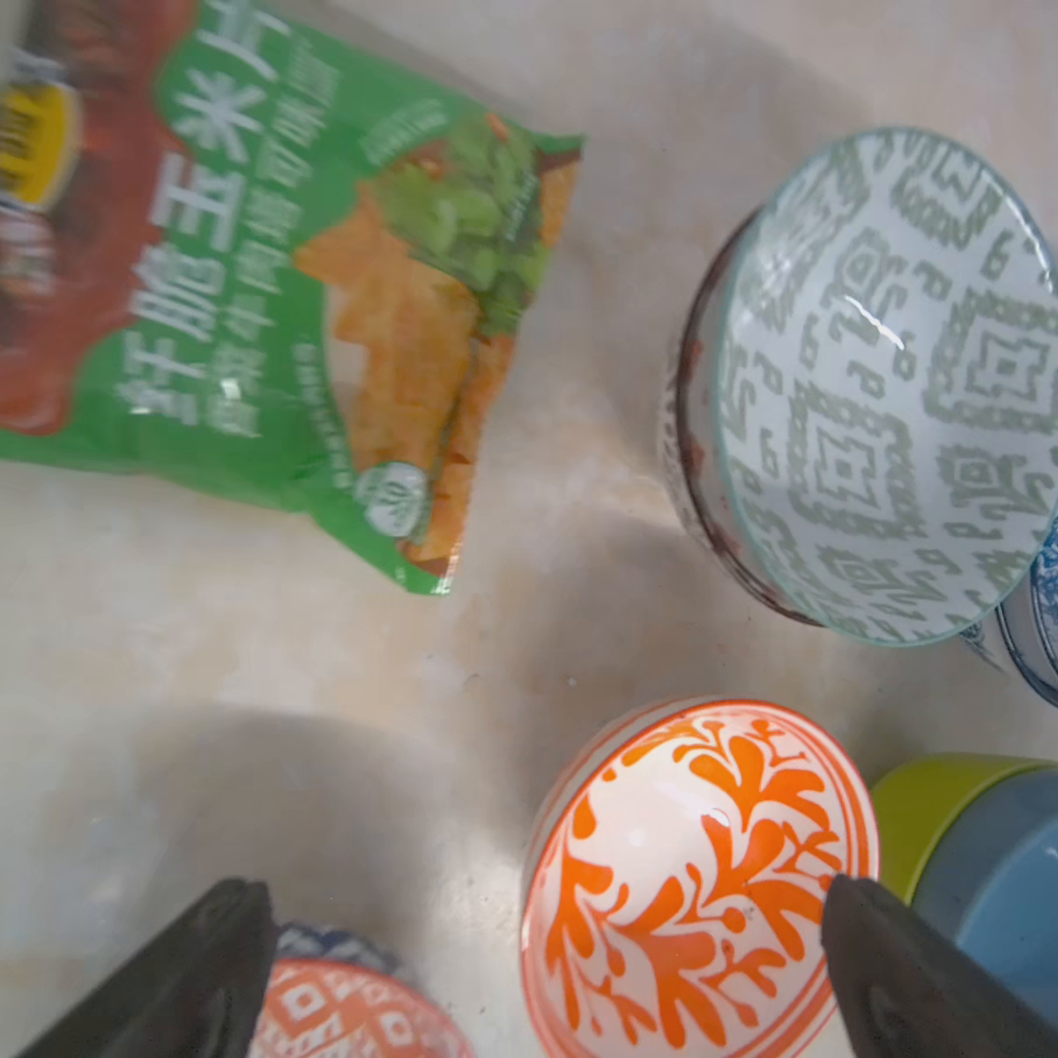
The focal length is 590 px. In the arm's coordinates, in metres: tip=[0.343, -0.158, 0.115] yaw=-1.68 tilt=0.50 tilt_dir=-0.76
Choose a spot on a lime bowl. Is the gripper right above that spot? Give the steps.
Lime bowl: pixel (935, 805)
Going straight down, the gripper lands at: (424, 694)
Offset right in the image: about 0.170 m
Offset up in the image: about -0.041 m
Image right, in the arm's axes = (cos(yaw), sin(yaw)) = (cos(-1.68), sin(-1.68)) = (-0.109, -0.994)
Image up, in the arm's axes = (-sin(yaw), cos(yaw)) = (0.994, -0.109)
Move = offset right * image right + offset up * image up = 0.170 * (-0.109, -0.994) + (-0.041) * (0.994, -0.109) = (-0.059, -0.165) m
Goal = tip + move = (0.343, -0.158) + (-0.059, -0.165) = (0.284, -0.323) m
Distance to move = sqrt((-0.059)^2 + (-0.165)^2) = 0.175 m
Lined up (within 0.02 m)? 0.175 >= 0.02, so no
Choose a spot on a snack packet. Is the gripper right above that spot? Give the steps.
Snack packet: pixel (210, 303)
Going straight down, the gripper lands at: (424, 694)
Offset right in the image: about -0.052 m
Offset up in the image: about 0.100 m
Image right, in the arm's axes = (cos(yaw), sin(yaw)) = (cos(-1.68), sin(-1.68)) = (-0.109, -0.994)
Image up, in the arm's axes = (-sin(yaw), cos(yaw)) = (0.994, -0.109)
Move = offset right * image right + offset up * image up = -0.052 * (-0.109, -0.994) + 0.100 * (0.994, -0.109) = (0.105, 0.041) m
Goal = tip + move = (0.343, -0.158) + (0.105, 0.041) = (0.448, -0.117) m
Distance to move = sqrt(0.105^2 + 0.041^2) = 0.113 m
Lined up (within 0.02 m)? 0.113 >= 0.02, so no
